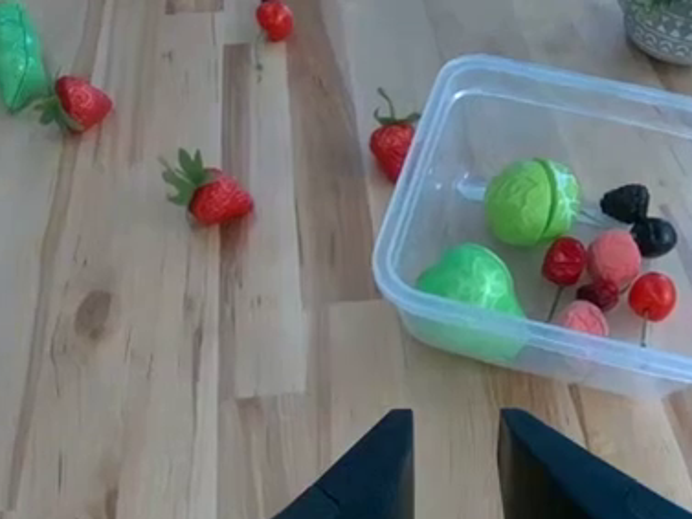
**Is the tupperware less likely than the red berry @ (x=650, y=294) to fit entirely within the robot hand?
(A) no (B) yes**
B

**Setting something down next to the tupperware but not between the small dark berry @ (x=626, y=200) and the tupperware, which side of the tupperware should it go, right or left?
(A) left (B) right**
A

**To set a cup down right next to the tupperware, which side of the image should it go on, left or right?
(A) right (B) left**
A

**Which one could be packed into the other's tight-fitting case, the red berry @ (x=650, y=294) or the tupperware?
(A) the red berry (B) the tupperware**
A

